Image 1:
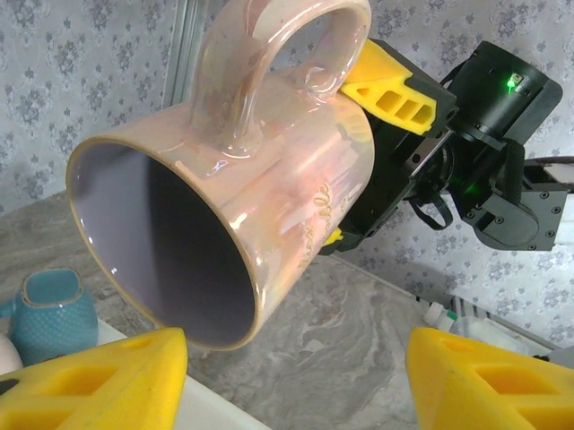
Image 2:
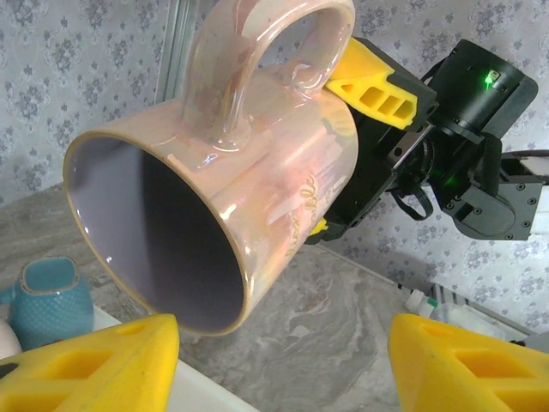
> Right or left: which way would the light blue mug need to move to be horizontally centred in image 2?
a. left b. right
b
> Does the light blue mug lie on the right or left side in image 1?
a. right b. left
b
